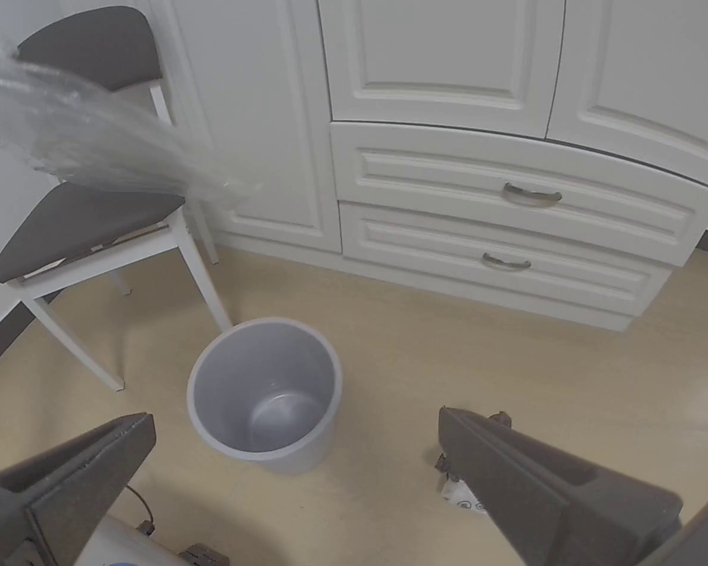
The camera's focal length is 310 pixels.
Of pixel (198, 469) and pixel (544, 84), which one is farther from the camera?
Pixel (198, 469).
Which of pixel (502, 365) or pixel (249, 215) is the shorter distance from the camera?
Pixel (502, 365).
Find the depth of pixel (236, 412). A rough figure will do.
Approximately 0.55 metres.
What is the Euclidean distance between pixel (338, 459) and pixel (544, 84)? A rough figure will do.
Approximately 0.74 metres.
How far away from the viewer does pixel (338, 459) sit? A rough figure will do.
Approximately 0.55 metres.
